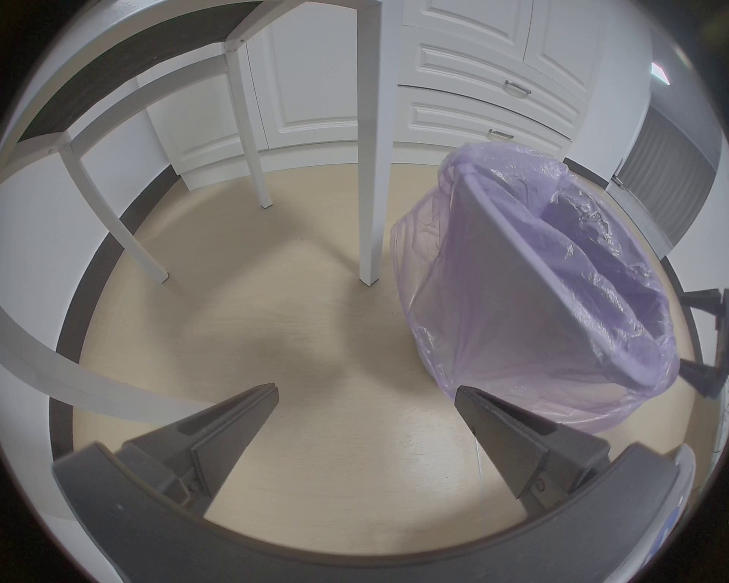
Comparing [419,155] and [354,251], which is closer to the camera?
[354,251]

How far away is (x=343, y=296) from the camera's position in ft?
1.09

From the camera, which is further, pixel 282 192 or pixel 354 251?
pixel 282 192

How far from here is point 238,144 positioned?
0.47 metres

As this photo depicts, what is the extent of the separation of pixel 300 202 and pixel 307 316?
33.6cm

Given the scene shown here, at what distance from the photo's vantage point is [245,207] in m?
0.48

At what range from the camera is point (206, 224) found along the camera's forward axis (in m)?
0.45

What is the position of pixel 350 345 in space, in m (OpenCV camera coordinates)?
(-0.021, 0.080, 0.287)

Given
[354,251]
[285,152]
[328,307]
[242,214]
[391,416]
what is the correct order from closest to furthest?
[391,416], [328,307], [354,251], [242,214], [285,152]

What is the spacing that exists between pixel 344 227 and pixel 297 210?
0.14 m

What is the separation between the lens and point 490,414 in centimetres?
6.1

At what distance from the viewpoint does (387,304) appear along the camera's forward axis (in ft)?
1.06

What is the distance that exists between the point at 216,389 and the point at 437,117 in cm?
87.0

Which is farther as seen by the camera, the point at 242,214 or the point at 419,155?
the point at 419,155

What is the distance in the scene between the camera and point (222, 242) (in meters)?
0.41

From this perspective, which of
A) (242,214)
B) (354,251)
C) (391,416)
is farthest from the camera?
(242,214)

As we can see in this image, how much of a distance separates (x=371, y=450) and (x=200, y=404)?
0.27m

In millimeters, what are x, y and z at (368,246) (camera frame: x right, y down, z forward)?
(5, -63, 264)

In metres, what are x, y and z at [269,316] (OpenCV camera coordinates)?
(-0.160, 0.041, 0.309)

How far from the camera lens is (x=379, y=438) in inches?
8.55

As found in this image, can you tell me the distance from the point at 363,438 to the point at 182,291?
452mm

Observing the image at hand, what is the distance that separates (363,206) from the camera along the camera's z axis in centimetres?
21.6
